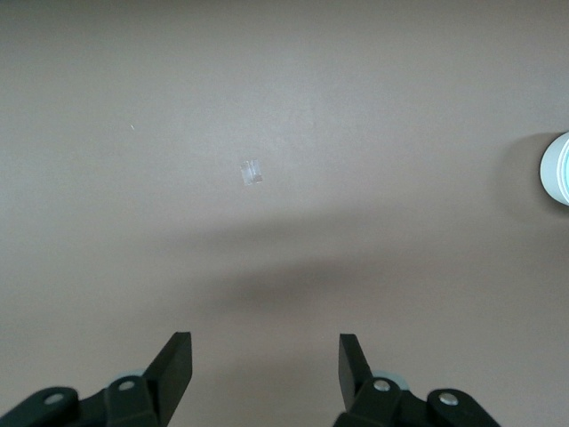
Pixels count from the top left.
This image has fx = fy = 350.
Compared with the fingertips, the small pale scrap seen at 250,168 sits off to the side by 3.8 centimetres left.
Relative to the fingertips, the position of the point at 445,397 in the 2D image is lower.
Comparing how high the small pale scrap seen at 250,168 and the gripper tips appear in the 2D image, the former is higher.
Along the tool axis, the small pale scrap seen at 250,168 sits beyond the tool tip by 29.3 centimetres.
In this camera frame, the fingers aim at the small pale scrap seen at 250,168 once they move up.
